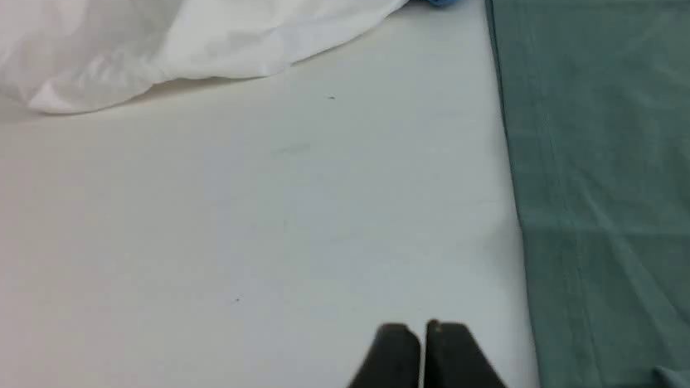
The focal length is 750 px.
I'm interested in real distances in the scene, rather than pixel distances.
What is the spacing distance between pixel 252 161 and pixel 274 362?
12.3cm

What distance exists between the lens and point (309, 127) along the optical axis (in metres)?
0.390

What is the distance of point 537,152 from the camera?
356 mm

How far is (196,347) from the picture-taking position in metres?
0.290

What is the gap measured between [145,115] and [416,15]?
17.8cm

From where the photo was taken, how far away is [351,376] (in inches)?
10.71

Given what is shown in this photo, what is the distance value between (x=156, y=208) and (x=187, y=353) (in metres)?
0.088

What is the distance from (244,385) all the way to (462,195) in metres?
0.129

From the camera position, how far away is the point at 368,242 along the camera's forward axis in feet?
1.056

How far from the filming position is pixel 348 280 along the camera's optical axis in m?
0.307

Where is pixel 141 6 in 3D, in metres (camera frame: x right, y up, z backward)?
(-0.125, 0.116, -0.474)

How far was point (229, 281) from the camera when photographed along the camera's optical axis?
31.4 cm

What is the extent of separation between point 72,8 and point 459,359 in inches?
17.43

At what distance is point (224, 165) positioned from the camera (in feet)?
1.222

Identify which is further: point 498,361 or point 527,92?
point 527,92

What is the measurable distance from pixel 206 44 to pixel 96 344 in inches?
7.30

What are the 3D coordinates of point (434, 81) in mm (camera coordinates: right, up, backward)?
(50, 62, -412)

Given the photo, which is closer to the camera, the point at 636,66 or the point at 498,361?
the point at 498,361

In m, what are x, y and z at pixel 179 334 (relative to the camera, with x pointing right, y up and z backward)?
(-0.063, -0.054, -0.296)

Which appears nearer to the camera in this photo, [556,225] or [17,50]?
[556,225]

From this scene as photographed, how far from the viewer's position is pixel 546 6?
464 mm
